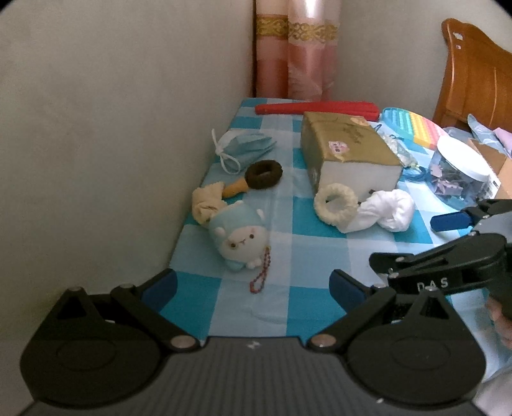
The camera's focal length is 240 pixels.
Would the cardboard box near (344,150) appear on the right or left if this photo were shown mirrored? left
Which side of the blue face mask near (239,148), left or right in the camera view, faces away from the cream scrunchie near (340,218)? left
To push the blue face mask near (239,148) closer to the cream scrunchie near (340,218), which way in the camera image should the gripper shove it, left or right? right
